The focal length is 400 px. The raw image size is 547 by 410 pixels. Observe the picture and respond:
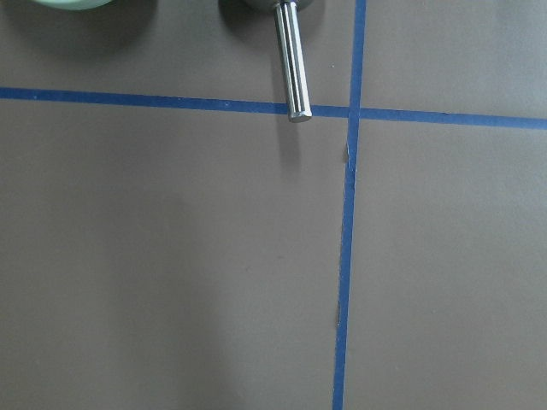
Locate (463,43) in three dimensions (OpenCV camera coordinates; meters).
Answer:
(0.177, -0.151, 0.370)

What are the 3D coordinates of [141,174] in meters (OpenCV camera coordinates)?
(-0.120, -0.026, 0.357)

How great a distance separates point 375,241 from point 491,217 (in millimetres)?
115

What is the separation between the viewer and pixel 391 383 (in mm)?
382

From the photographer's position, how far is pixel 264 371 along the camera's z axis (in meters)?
0.37

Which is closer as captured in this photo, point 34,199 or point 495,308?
point 34,199

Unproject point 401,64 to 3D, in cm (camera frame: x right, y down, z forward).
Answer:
(11.8, -13.0, 36.8)

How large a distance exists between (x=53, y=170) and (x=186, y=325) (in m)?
0.18

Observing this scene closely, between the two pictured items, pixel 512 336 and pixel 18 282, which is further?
pixel 512 336

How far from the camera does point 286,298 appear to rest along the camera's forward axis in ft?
1.22

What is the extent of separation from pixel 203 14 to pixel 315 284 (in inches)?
10.49

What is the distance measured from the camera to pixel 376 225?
37.4cm

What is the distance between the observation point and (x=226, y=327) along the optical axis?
369 millimetres

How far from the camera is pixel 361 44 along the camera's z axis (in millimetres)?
364

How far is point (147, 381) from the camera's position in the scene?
36.7 cm

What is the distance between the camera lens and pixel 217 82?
1.174 feet

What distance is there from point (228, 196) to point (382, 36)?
206mm

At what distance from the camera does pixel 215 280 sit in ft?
1.20

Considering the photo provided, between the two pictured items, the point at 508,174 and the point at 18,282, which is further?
the point at 508,174

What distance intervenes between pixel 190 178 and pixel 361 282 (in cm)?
18.8

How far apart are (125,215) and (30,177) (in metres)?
0.09
